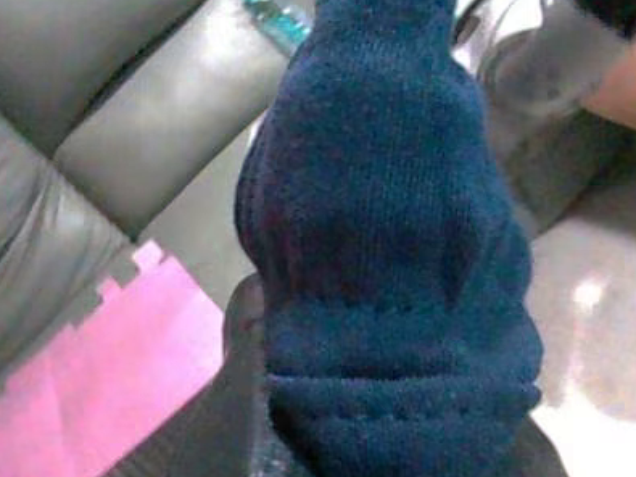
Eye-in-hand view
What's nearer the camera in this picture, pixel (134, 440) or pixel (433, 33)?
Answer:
pixel (433, 33)
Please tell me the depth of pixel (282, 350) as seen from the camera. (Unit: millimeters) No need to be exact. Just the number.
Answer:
63
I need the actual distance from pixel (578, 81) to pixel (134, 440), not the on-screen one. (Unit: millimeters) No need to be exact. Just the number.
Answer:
704
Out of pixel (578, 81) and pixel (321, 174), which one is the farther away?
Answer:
pixel (578, 81)
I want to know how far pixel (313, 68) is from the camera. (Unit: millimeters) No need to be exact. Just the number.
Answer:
66
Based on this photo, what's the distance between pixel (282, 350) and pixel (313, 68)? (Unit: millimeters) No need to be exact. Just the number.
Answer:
29
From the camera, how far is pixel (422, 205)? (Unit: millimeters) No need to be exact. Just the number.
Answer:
61
